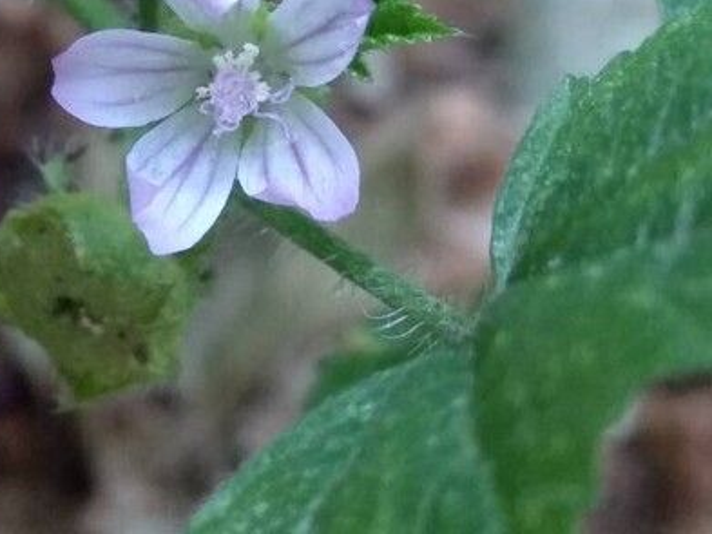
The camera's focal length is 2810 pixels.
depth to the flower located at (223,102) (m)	0.119
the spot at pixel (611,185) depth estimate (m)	0.110
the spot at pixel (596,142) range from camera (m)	0.113
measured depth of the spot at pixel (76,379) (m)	0.125
